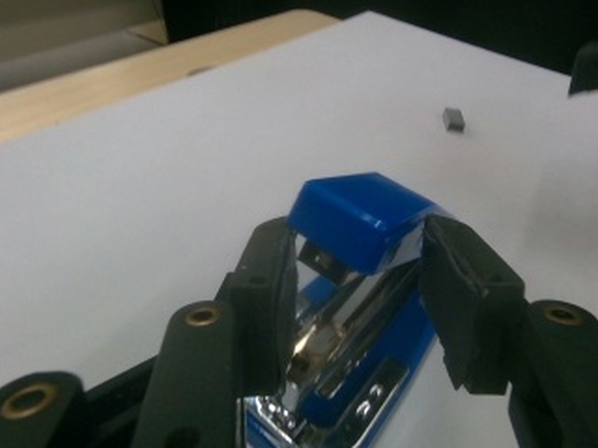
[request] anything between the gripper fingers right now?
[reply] Yes, a blue stapler with shiny metal parts is between the fingers.
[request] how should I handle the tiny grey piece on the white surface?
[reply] Pinch it gently by its sides with the fingertips and approach slowly, since it's small and easy to knock away.
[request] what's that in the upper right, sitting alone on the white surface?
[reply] a small grey block
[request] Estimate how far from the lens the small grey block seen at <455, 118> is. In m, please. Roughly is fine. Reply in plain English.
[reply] The estimated depth of the small grey block seen at <455, 118> from the camera is 0.31m.
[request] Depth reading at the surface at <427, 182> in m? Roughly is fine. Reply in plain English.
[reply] From the lens, the surface at <427, 182> is about 0.26m away.
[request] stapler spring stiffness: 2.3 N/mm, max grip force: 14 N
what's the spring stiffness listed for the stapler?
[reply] The stapler's spring stiffness is listed as 2.3 N/mm.
